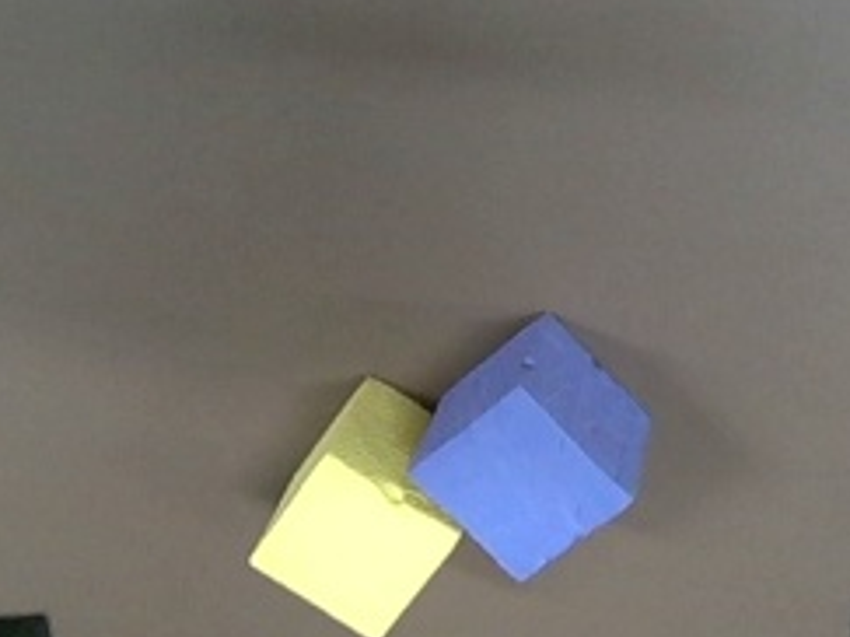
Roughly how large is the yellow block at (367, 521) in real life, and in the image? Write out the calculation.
Real size: about 6.8 cm
Endpoints: (314, 602), (415, 451)
Size in pixels = sqrt((415 - 314)^2 + (602 - 451)^2) = 182 px
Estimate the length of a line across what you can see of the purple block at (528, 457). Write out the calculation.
Real size: about 7.8 cm
Endpoints: (459, 523), (611, 379)
Size in pixels = sqrt((611 - 459)^2 + (523 - 379)^2) = 209 px
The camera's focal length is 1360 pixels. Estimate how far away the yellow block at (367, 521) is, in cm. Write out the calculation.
Depth = focal length * real size / size in pixels = 1360 * 6.8 / 182 = 50.8 cm
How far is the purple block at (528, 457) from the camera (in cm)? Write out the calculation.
Depth = focal length * real size / size in pixels = 1360 * 7.8 / 209 = 50.8 cm
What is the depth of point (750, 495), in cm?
53.0
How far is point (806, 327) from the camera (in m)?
0.503
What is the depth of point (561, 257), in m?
0.511
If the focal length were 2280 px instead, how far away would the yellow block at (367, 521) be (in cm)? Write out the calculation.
Depth = focal length * real size / size in pixels = 2280 * 6.8 / 182 = 85.2 cm
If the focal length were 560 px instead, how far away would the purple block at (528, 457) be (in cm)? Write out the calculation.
Depth = focal length * real size / size in pixels = 560 * 7.8 / 209 = 20.9 cm
